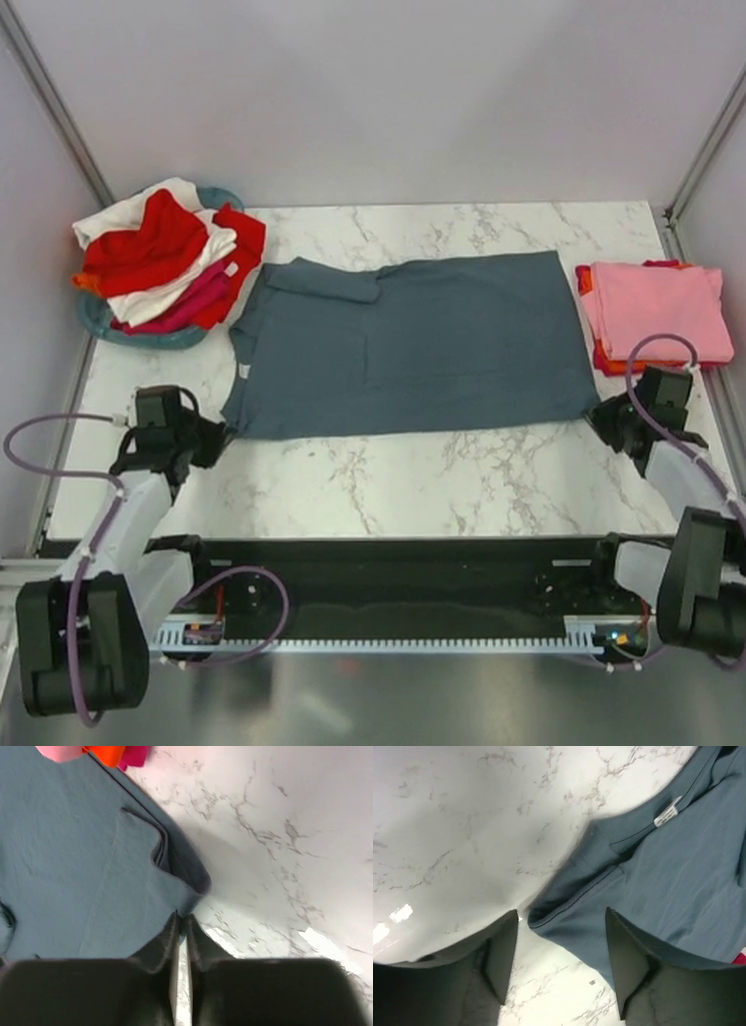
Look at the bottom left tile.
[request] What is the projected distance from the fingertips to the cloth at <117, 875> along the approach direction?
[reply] Along the gripper's pointing direction, the cloth at <117, 875> lies ahead of the fingertips by 67 millimetres.
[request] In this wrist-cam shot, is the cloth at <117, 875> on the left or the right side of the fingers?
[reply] With respect to the fingers, the cloth at <117, 875> is located on the left.
